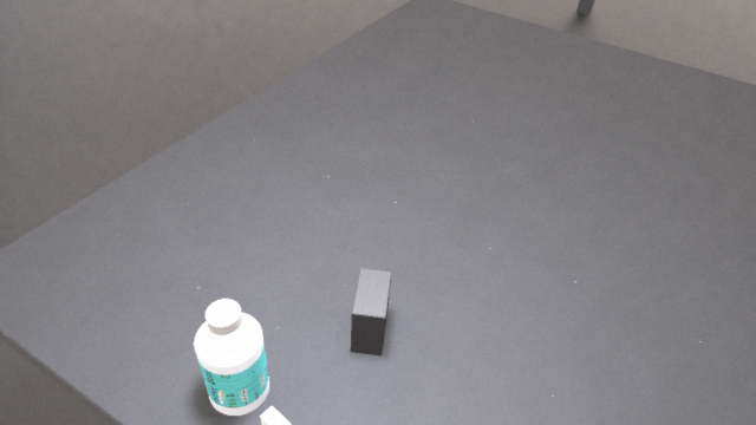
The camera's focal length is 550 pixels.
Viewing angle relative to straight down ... 48 deg
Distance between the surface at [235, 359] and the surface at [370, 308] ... 0.14 m
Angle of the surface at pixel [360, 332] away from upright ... 0 deg
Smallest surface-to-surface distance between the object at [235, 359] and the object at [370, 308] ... 0.09 m
